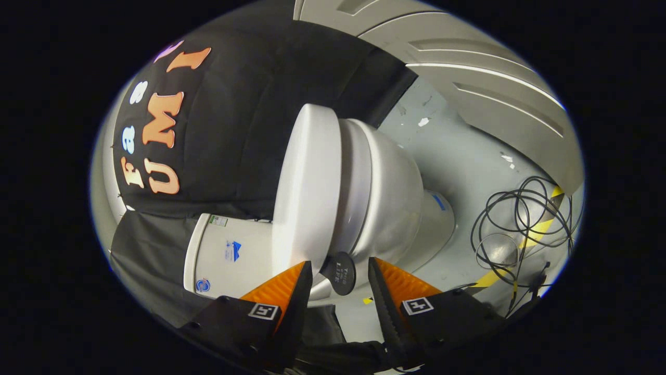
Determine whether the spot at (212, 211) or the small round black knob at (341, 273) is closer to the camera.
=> small round black knob at (341, 273)
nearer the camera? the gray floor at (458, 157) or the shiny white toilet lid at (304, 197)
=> shiny white toilet lid
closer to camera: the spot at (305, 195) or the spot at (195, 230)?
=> spot at (305, 195)
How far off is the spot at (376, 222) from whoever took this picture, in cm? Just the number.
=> 14.7
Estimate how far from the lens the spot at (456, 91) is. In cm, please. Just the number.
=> 21.6
